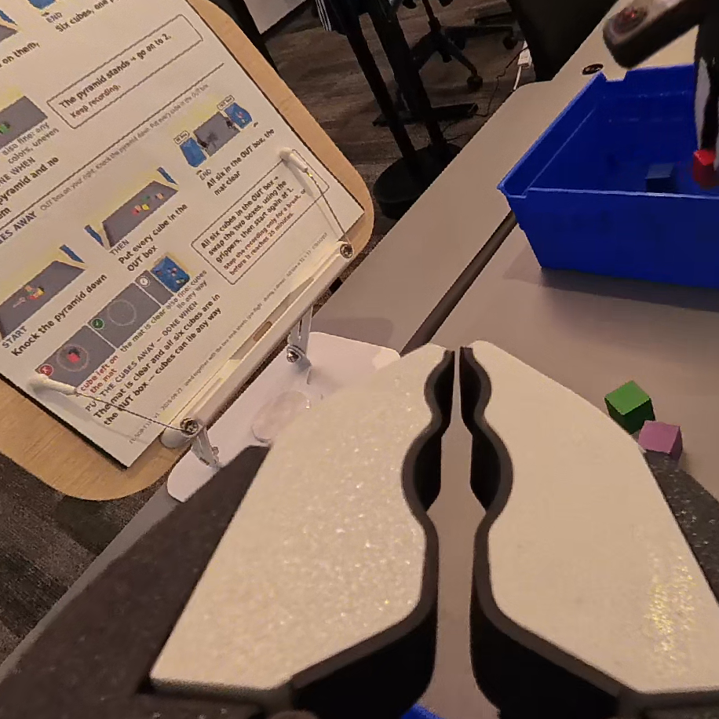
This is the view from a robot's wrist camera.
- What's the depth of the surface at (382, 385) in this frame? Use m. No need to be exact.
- 0.11 m.
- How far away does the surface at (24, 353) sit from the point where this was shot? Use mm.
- 431 mm.
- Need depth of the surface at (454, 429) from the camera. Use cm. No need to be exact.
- 53 cm.
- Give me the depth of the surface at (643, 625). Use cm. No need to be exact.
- 6 cm.
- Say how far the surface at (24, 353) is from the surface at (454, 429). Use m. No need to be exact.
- 0.31 m.
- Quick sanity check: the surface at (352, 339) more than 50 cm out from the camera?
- Yes.
